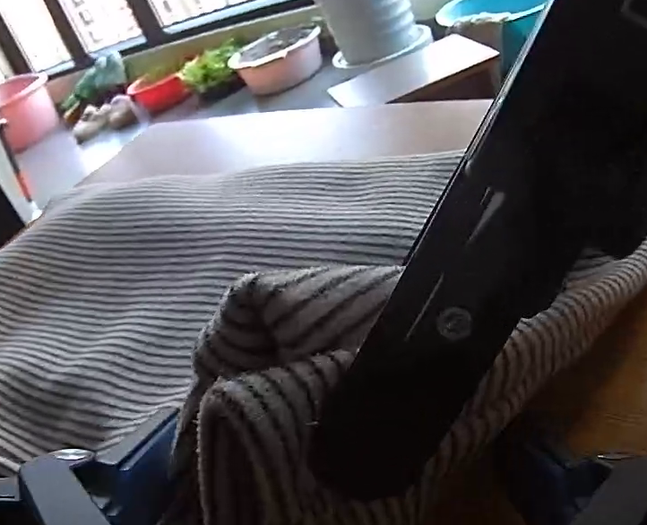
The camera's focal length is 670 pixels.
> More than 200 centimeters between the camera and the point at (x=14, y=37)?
Yes.
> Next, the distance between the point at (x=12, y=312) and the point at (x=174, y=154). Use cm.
21.2 centimeters or so.
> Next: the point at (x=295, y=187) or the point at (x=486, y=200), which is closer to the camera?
The point at (x=486, y=200), by the look of it.
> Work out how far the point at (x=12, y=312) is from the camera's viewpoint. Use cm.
Roughly 27.3 centimeters.
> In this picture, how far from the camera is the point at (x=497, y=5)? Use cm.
The camera is 173.2 centimeters from the point at (x=497, y=5).
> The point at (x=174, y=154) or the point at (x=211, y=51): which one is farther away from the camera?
The point at (x=211, y=51) sits farther back.
